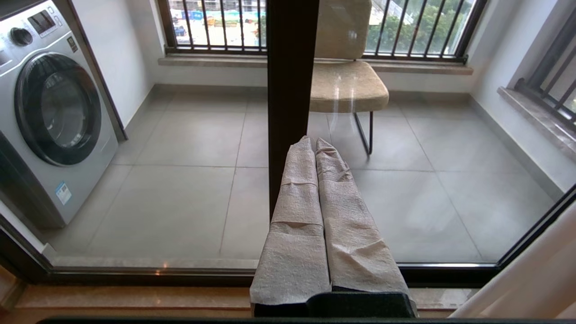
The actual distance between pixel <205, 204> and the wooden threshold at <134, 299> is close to 48.1 cm.
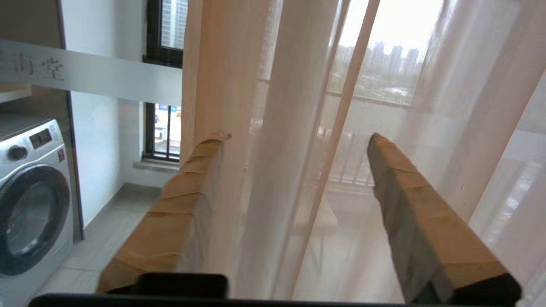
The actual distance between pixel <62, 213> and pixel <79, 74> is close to 117.1 cm.
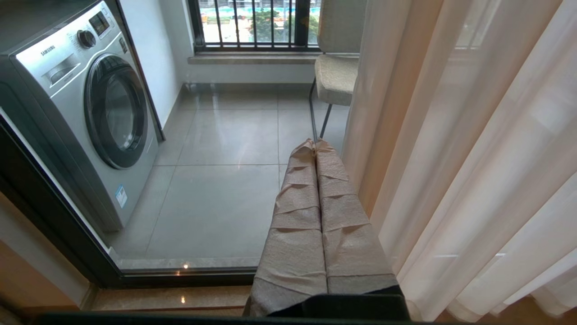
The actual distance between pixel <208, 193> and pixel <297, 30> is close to 119.4 cm.
